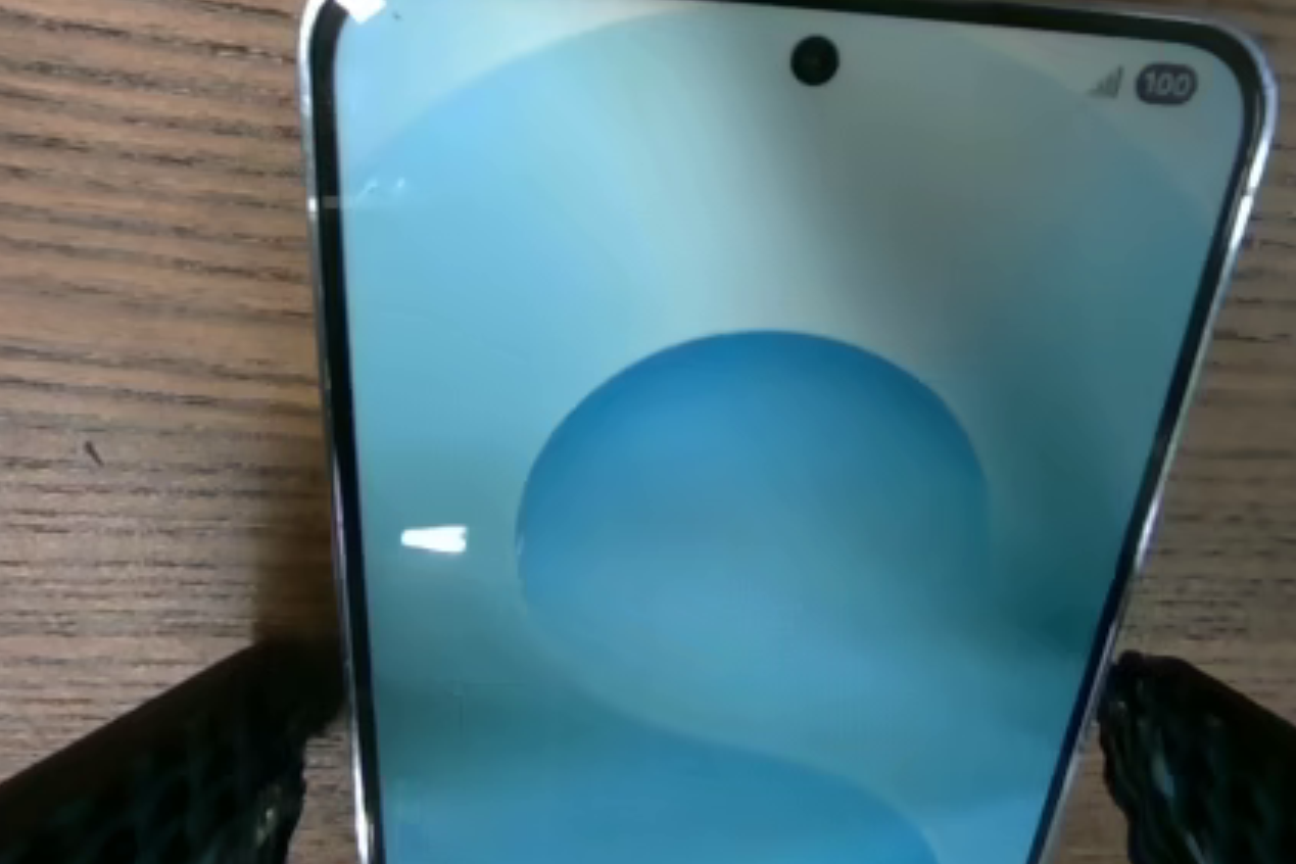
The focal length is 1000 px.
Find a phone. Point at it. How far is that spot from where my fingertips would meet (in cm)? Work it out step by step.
Where the fingertips would meet: pixel (715, 700), depth ≈ 9.5 cm
Phone: pixel (779, 234), depth ≈ 7.5 cm
Ahead = object depth - fingertip depth = 7.5 - 9.5 = -2.0 cm
Right of the fingertips ≈ 0.5 cm
Down from the fingertips ≈ -4.2 cm
Total distance = √(ahead² + right² + down²) = √((-2.0)² + 0.5² + (-4.2)²) = 4.7 cm
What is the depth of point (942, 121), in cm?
7.3
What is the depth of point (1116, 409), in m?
0.085
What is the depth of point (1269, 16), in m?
0.081
